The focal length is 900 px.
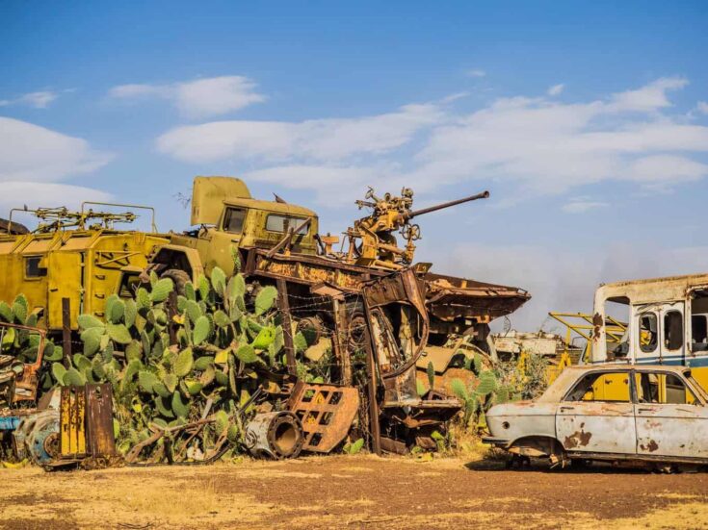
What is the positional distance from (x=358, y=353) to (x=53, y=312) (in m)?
7.41

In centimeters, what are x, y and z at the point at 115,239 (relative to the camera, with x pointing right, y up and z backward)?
(-508, 53, -1914)

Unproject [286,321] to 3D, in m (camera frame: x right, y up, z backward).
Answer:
(-1.14, -0.96, -15.28)

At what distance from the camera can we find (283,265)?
1652 cm

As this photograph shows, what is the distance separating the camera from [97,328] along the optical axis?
53.6 feet

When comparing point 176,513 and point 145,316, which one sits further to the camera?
point 145,316

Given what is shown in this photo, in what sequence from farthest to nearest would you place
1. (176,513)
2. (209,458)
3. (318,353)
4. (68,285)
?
(68,285) > (318,353) > (209,458) > (176,513)

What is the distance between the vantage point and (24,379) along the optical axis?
15617 mm

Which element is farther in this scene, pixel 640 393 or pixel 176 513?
pixel 640 393

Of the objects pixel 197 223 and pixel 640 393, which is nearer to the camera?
pixel 640 393

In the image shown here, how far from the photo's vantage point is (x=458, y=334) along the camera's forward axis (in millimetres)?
17938

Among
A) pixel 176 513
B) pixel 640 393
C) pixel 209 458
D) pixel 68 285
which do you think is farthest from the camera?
pixel 68 285

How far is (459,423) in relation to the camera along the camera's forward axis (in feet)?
48.6

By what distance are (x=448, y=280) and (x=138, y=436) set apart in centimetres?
678

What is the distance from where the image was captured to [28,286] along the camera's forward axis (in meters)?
19.1

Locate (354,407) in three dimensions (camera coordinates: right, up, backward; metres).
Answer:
(0.00, -2.17, -13.70)

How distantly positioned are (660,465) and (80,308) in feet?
40.6

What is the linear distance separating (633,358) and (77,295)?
445 inches

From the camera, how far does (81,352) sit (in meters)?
18.2

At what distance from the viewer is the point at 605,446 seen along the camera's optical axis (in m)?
10.4

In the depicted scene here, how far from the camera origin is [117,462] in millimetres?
12055

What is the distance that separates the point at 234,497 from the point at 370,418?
4.84 meters

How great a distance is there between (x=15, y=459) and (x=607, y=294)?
9137 mm
